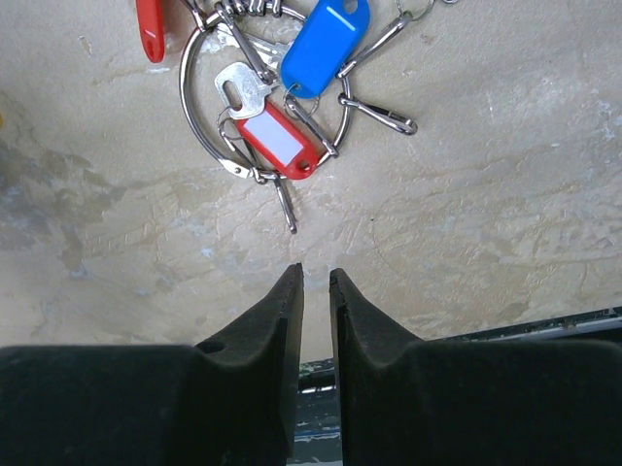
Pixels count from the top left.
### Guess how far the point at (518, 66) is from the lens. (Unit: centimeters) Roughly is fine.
approximately 16 centimeters

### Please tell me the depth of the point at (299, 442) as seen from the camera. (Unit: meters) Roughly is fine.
approximately 0.36 meters

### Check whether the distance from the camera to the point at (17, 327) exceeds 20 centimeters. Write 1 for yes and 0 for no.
1

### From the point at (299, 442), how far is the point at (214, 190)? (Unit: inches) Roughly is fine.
approximately 11 inches

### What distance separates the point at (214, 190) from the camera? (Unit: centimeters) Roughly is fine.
approximately 22 centimeters

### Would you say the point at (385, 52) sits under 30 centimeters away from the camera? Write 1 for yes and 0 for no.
1

